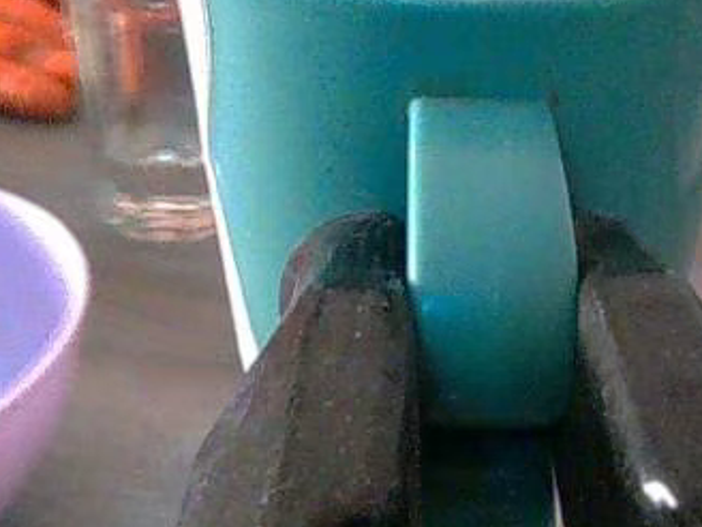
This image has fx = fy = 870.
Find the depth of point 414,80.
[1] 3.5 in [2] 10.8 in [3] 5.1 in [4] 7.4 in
[1]
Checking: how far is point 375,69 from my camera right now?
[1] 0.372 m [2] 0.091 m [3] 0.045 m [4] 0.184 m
[2]
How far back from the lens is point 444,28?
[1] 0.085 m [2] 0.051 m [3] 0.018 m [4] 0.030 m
[1]
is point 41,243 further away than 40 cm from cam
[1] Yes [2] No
[2]
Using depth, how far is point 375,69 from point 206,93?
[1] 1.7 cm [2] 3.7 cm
[2]
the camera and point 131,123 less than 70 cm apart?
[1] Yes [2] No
[1]
